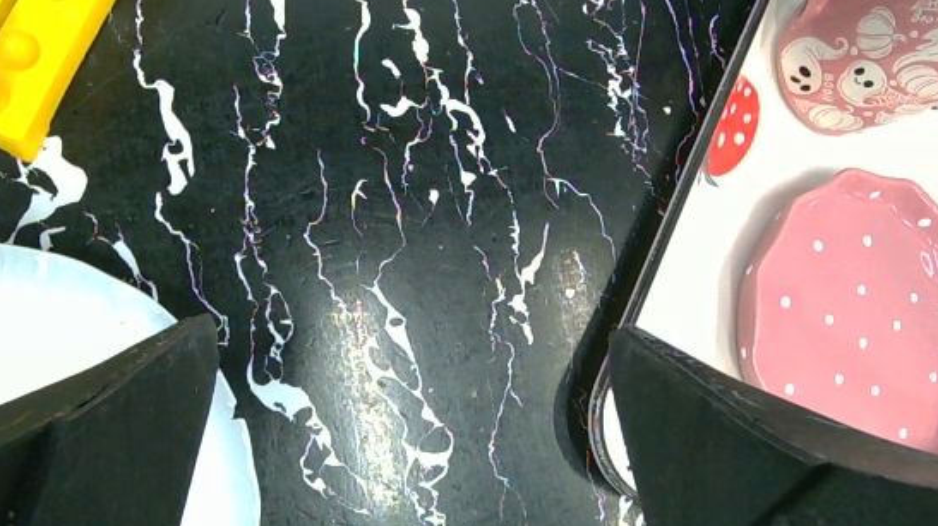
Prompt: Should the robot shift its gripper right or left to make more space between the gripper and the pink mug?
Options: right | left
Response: left

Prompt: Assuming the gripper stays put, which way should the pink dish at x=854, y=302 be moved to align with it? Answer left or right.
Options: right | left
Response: left

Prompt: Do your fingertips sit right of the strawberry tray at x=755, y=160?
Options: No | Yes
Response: No

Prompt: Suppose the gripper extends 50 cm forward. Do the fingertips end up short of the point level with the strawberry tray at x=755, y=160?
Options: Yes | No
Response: No

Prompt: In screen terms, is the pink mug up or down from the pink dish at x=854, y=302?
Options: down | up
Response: up

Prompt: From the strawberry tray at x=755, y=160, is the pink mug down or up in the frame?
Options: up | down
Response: up

